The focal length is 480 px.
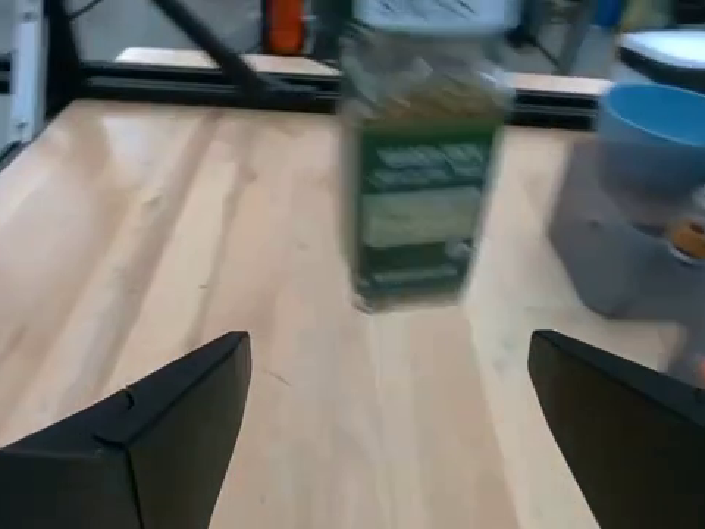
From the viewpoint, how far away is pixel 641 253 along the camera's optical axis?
31.8 cm

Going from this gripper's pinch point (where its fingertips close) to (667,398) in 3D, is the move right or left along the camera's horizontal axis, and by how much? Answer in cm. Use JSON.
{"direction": "right", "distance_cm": 3.9}

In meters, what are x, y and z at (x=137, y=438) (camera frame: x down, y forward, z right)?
(0.022, 0.060, -0.028)

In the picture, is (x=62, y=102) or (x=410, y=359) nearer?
(x=410, y=359)

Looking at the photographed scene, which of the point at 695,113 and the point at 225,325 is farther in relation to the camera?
the point at 695,113

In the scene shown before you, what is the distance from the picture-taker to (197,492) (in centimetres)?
7.8

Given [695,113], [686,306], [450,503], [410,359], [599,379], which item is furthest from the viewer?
[695,113]

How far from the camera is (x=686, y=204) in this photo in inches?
18.45

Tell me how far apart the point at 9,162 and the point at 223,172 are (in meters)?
0.210

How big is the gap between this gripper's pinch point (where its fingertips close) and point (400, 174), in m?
0.050

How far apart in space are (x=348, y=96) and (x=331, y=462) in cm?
20.5

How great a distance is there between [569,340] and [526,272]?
0.310 meters

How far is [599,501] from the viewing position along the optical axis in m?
0.083

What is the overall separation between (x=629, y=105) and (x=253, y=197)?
16.59 inches

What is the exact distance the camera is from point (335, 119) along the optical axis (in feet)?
1.882

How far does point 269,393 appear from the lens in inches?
11.43

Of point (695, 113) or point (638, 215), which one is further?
point (695, 113)

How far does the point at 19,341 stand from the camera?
0.302 metres

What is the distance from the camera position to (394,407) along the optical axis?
290mm

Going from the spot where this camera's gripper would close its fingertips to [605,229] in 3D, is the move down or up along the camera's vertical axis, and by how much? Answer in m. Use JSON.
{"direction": "up", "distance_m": 0.043}

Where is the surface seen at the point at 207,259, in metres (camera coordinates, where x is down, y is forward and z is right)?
(-0.004, 0.374, -0.115)

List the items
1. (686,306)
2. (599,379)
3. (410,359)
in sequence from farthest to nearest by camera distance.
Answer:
(686,306) → (410,359) → (599,379)

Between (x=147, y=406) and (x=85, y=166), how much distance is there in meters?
0.468

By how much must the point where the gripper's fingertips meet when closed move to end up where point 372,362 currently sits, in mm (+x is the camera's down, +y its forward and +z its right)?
(45, 205, 5)

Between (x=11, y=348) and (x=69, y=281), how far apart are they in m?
0.064

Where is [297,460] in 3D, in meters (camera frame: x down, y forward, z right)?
(0.108, 0.260, -0.031)

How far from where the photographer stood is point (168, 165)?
471 mm
